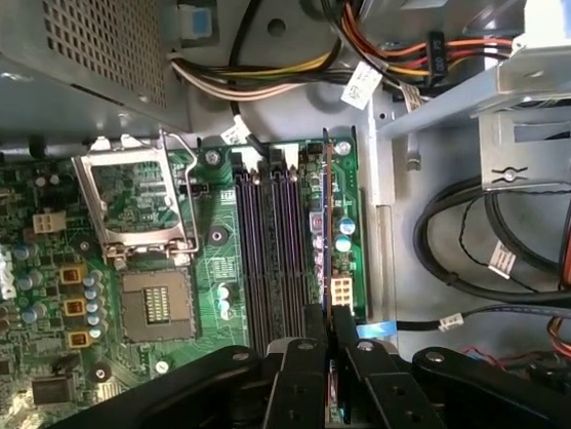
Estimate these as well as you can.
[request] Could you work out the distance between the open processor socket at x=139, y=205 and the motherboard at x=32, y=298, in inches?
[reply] Approximately 3.2 in.
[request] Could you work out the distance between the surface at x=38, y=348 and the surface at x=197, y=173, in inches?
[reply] Approximately 5.4 in.
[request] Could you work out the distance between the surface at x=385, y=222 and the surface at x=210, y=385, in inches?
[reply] Approximately 6.5 in.
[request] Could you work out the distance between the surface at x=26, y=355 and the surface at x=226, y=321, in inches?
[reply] Approximately 4.6 in.
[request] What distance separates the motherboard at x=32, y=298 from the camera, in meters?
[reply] Looks like 0.233 m.
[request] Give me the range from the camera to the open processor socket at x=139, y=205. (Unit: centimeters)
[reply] It's roughly 22.7 cm from the lens.
